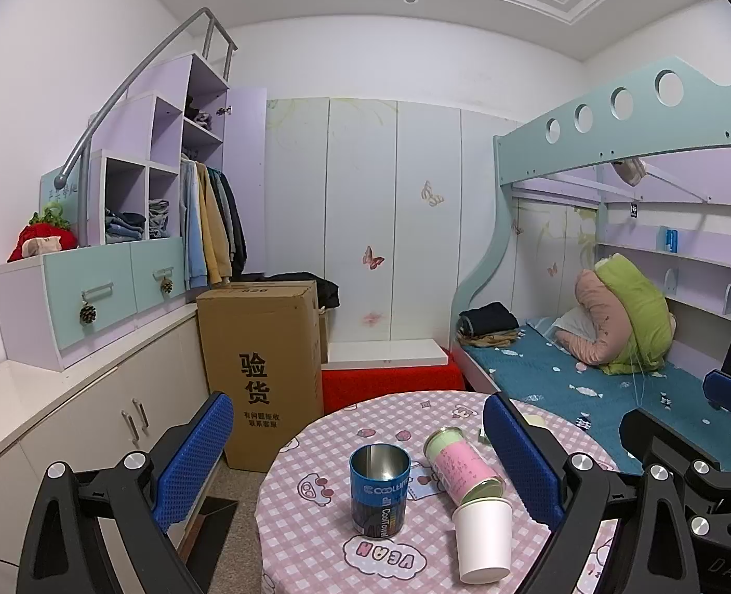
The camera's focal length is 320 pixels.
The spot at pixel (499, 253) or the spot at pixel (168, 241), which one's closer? The spot at pixel (168, 241)
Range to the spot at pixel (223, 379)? 116.5 centimeters
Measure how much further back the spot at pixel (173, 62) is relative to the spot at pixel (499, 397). 87.9 centimeters
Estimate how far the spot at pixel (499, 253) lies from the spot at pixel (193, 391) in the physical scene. 180.0 centimeters
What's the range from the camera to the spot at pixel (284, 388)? 118.5 centimeters
